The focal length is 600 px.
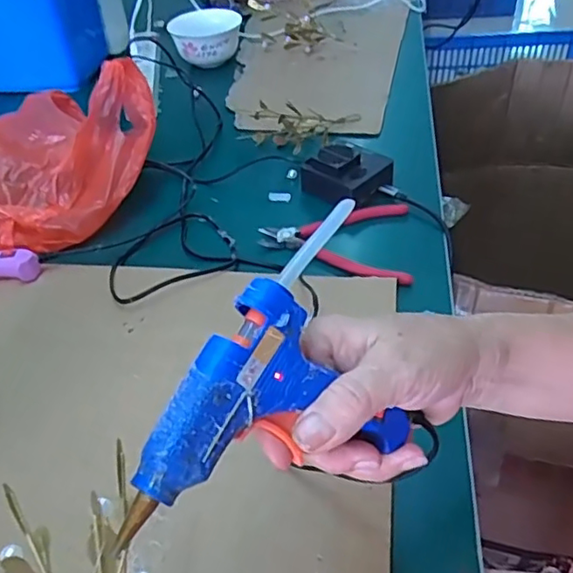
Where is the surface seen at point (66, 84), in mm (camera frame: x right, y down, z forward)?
(-340, -313, 909)

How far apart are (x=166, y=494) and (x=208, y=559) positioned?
15.9 cm

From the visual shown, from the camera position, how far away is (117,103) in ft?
2.008

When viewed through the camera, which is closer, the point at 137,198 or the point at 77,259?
the point at 77,259

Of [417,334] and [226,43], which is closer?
[417,334]

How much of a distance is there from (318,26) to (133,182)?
48.0 cm

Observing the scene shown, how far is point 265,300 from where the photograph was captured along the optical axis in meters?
0.260

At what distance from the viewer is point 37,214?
0.606m

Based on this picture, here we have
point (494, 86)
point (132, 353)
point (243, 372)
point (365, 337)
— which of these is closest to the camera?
point (243, 372)

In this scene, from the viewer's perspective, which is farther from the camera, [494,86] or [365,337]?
[494,86]

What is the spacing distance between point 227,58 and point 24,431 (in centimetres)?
70.0

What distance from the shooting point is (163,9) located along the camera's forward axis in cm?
114.7

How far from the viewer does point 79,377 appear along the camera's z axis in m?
0.480

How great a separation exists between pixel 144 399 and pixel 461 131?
29.76 inches

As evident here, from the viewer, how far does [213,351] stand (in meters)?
0.249

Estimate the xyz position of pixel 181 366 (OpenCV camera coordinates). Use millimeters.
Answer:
(-85, 65, 481)

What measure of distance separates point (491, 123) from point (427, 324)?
2.603ft

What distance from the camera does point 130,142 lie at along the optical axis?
628mm

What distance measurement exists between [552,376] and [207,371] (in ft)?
0.644

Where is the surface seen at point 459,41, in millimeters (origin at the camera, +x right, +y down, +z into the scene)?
(533, -754, 1828)

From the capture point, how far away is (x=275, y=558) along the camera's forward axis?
36.3 centimetres

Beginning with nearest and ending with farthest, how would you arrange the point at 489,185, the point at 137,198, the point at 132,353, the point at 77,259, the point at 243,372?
the point at 243,372, the point at 132,353, the point at 77,259, the point at 137,198, the point at 489,185

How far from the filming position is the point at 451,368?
27.9cm
